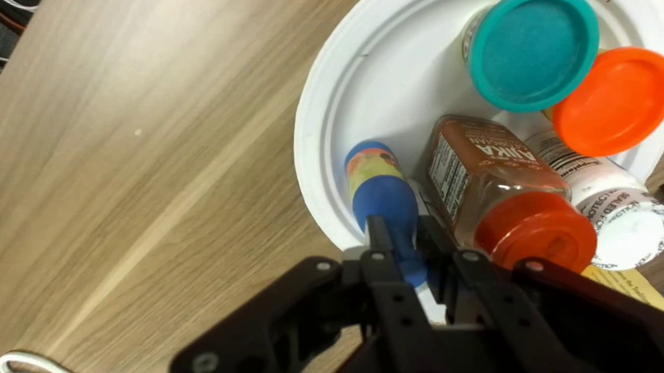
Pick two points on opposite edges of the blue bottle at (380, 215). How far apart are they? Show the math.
Physical span ≈ 3.0 cm
Edges: (356, 220), (418, 209)
Span in the image = sqrt((418 - 356)^2 + (220 - 209)^2) = 63 px
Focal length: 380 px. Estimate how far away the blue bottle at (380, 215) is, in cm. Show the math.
Depth = focal length * physical span / span in the image = 380 * 3.0 / 63 = 18.1 cm
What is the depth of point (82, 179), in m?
0.25
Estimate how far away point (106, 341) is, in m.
0.34
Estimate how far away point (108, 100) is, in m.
0.23
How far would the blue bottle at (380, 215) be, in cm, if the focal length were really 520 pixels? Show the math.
Depth = focal length * physical span / span in the image = 520 * 3.0 / 63 = 24.8 cm
